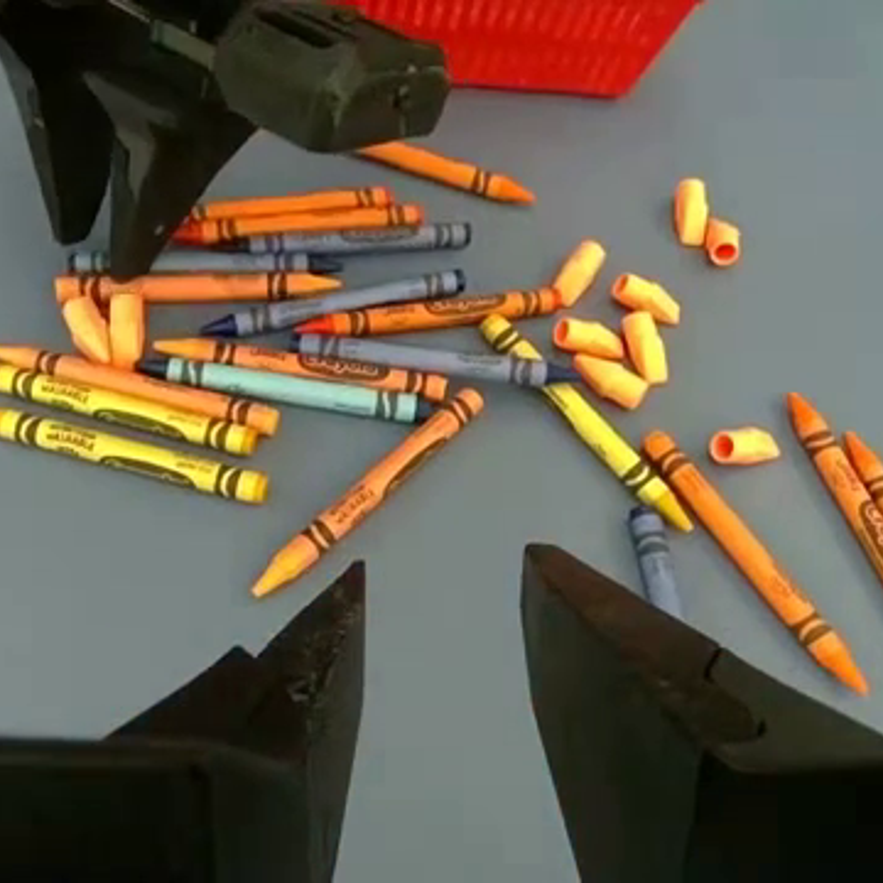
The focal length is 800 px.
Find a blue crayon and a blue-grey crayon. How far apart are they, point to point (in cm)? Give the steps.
Blue crayon: pixel (332, 396), depth: about 24.4 cm
Blue-grey crayon: pixel (283, 315), depth: about 26.0 cm
Offset in the image plane: about 3.2 cm
Depth offset = 26.0 - 24.4 = 1.6 cm
Straight-line distance = sqrt(offset in the image plane^2 + depth offset^2) = sqrt(3.2^2 + 1.6^2) = 3.6 cm
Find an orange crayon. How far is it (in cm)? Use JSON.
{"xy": [783, 599], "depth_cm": 22.4}
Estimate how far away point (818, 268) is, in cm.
30.1
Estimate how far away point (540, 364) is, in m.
0.250
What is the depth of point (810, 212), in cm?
31.6
